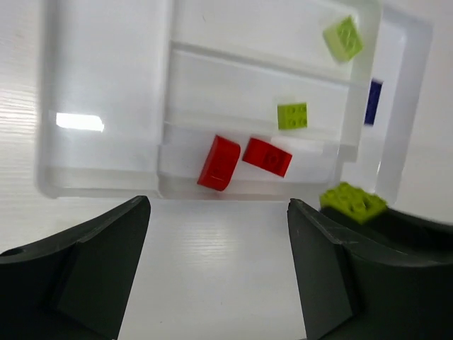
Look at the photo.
Question: If a flashlight at the lime brick at column 361, row 205 were aimed straight at the red lego at column 224, row 155, which way across the photo would its beam point, right or left?
Answer: Left.

Question: To shift the view from the red lego at column 224, row 155 toward the lime brick at column 361, row 205, should the camera pan left or right?
Answer: Right.

